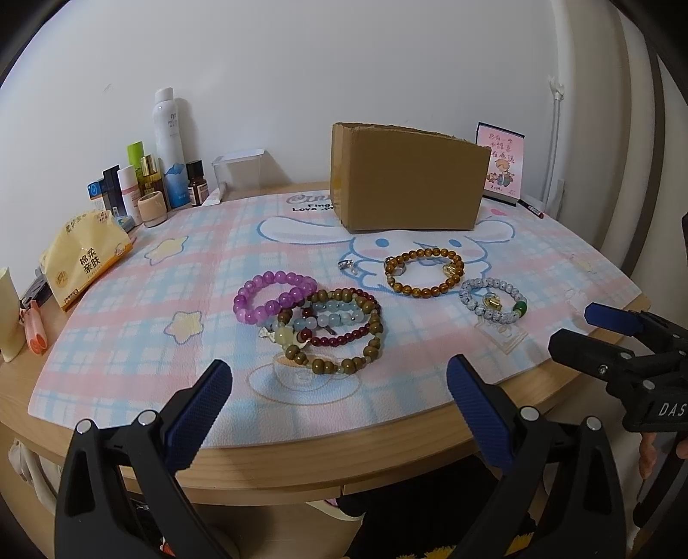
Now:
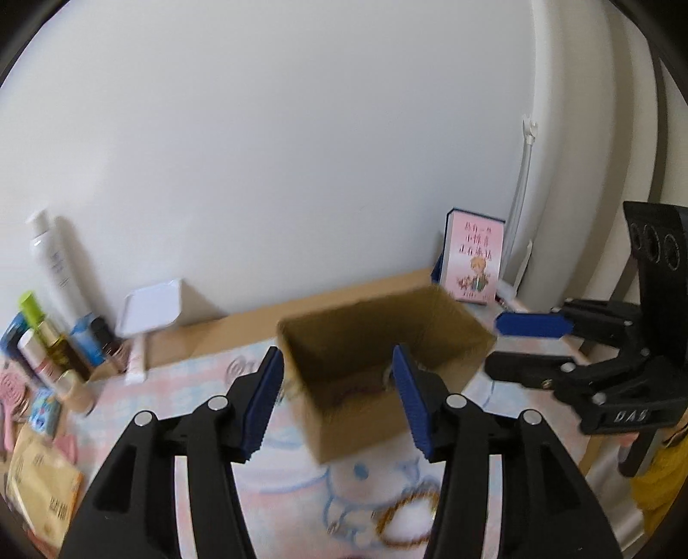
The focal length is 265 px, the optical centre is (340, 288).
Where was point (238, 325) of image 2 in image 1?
[303, 186]
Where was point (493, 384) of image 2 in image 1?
[514, 232]
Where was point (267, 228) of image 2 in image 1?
[334, 121]
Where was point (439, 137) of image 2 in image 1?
[468, 78]
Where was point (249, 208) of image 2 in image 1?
[323, 105]
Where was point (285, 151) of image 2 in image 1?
[350, 72]
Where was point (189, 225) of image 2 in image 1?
[279, 111]
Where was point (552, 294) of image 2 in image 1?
[587, 229]
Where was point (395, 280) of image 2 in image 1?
hidden
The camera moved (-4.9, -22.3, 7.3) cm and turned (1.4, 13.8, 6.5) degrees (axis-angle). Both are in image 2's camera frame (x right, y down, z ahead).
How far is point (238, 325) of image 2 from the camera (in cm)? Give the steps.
In image 1: (303, 186)
Lens distortion: too large to triangulate
Depth by eye ≈ 37.5 cm
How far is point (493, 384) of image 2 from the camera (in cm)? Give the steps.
In image 1: (514, 232)
Lens distortion: too large to triangulate
Depth by eye ≈ 30.1 cm
